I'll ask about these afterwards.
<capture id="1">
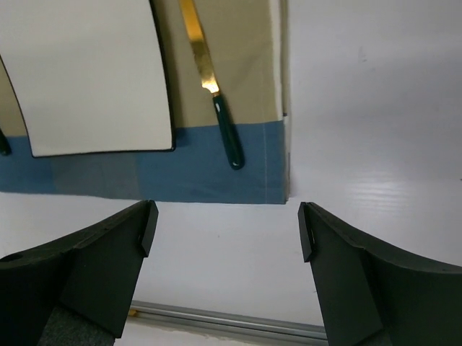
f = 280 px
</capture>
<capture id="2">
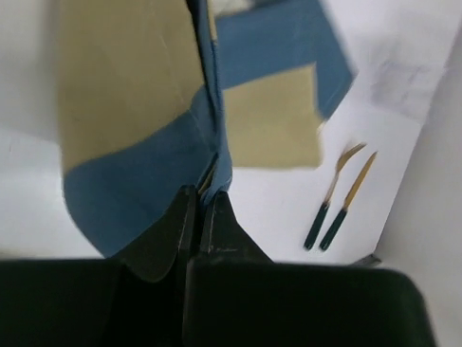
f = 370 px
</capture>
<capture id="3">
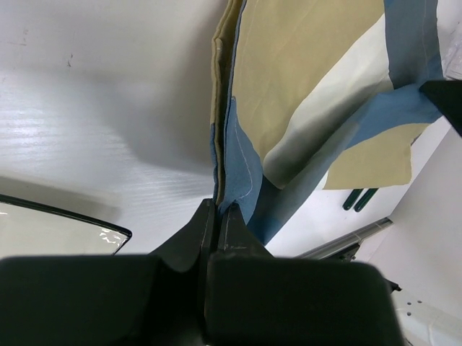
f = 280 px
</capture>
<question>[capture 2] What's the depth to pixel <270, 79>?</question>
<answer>38.5 centimetres.</answer>
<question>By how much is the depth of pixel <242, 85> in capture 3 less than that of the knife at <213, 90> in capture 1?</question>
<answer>7.6 centimetres.</answer>
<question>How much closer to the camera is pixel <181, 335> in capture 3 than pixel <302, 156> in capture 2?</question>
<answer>42.7 centimetres.</answer>
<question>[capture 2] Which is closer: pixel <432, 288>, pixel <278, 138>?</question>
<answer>Pixel <278, 138>.</answer>
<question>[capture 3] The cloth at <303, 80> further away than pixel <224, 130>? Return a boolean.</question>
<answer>True</answer>
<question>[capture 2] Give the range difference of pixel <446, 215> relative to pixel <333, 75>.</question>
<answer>35.2 centimetres.</answer>
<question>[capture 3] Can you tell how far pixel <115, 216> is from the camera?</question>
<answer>22.3 centimetres.</answer>
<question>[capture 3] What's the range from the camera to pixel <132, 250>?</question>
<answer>25.6 centimetres.</answer>
